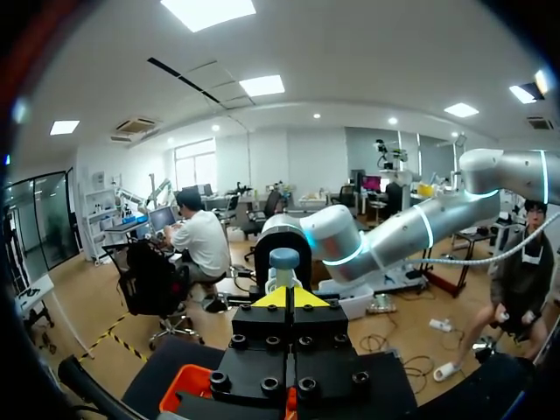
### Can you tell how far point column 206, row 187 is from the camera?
It's about 4.8 metres away.

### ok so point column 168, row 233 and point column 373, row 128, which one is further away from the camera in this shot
Point column 373, row 128 is further away.

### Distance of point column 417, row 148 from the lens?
Estimated at 4.3 metres.

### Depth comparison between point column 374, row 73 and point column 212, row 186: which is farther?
It's point column 212, row 186.

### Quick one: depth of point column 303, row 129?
The camera is 4.5 metres from point column 303, row 129.

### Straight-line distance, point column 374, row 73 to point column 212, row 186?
About 4.9 metres, straight-line.

